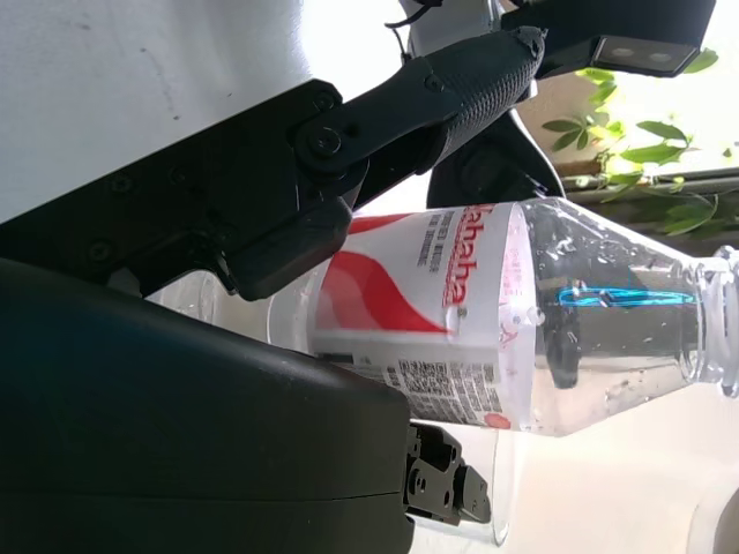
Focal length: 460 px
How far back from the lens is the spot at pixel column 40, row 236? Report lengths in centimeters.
6.2
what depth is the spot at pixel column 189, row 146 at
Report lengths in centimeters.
7.1
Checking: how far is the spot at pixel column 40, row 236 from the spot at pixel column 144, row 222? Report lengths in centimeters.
1.3
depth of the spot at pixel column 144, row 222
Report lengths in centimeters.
6.7
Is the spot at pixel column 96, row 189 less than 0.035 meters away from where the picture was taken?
no
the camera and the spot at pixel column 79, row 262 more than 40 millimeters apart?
yes
